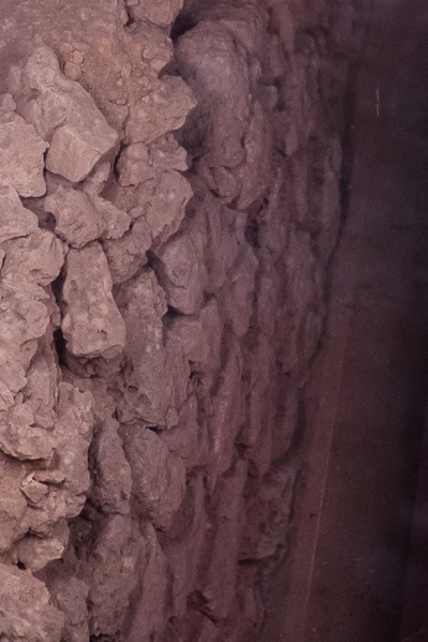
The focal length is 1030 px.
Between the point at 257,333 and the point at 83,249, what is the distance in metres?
0.83

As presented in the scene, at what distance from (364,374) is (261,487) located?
1.45 ft

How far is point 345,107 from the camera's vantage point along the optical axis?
3.31 metres

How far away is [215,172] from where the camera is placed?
2.77 meters

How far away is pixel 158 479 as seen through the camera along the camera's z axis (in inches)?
94.1

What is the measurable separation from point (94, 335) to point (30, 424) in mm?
261

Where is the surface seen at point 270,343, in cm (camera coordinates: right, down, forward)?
(16, 6, 298)

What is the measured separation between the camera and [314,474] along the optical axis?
9.42ft

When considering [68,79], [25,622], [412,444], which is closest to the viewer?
[25,622]

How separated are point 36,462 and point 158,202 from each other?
73cm

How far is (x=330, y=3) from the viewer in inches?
123

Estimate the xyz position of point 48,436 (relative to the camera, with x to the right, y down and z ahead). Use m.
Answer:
(-0.33, 0.23, 2.07)

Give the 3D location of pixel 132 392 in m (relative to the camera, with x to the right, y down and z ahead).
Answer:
(-0.19, 0.17, 2.37)

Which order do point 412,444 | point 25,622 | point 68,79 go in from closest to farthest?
point 25,622 → point 68,79 → point 412,444

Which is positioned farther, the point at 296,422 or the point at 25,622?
the point at 296,422

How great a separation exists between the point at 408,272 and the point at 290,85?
733 millimetres

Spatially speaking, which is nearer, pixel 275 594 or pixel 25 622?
pixel 25 622

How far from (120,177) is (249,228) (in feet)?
2.17

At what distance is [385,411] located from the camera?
113 inches

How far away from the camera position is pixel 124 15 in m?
2.45

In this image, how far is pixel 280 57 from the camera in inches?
121

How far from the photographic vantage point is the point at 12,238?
2137mm
